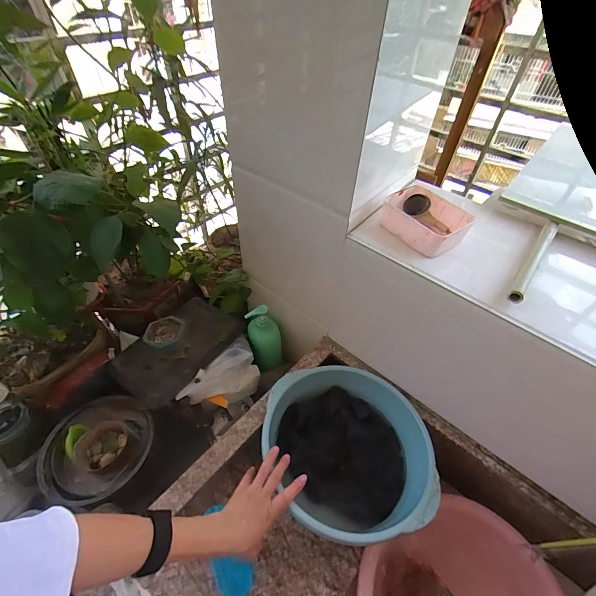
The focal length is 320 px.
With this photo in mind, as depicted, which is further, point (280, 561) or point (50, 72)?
point (50, 72)

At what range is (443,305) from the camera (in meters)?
0.656

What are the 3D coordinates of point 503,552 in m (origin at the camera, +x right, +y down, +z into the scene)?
(0.363, 0.449, 0.573)

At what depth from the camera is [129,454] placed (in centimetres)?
73.0

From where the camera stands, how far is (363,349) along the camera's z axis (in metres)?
0.748

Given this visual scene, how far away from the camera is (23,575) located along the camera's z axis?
259mm

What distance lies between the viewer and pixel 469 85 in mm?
832

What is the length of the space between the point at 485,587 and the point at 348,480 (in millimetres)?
289

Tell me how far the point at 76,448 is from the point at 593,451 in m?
1.010

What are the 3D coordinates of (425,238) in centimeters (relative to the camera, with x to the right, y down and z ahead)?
(19.1, -8.9, 48.7)

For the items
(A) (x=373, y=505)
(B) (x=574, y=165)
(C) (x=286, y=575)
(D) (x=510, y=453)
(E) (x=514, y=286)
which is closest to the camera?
(E) (x=514, y=286)

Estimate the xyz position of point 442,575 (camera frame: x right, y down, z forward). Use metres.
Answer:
(0.265, 0.507, 0.593)

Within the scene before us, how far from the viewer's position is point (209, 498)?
1.938 feet

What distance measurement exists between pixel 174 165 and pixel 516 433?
107.4 centimetres

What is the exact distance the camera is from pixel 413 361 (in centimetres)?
73.0

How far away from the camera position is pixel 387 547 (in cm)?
62.3

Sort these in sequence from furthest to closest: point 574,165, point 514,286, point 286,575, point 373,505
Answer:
1. point 574,165
2. point 373,505
3. point 286,575
4. point 514,286

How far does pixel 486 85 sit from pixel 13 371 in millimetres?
1356

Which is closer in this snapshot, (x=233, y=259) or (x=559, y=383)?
(x=559, y=383)

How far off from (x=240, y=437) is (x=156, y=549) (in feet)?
0.797

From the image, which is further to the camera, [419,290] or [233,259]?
[233,259]

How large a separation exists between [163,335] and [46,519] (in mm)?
484

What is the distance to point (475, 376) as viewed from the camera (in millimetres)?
687
